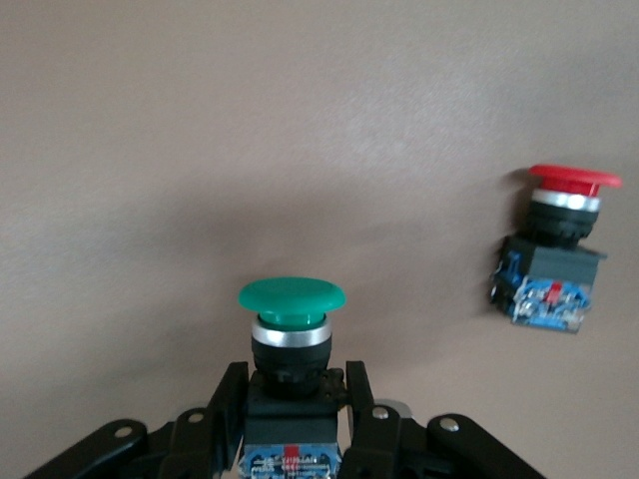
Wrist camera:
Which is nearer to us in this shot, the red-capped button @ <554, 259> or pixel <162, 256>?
The red-capped button @ <554, 259>
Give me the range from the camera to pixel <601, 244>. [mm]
205 mm
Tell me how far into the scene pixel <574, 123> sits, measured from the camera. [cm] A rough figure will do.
19 cm
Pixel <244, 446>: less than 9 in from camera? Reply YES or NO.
YES
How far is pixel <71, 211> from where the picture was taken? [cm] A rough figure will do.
20 cm
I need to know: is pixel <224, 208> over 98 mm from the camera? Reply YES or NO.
YES
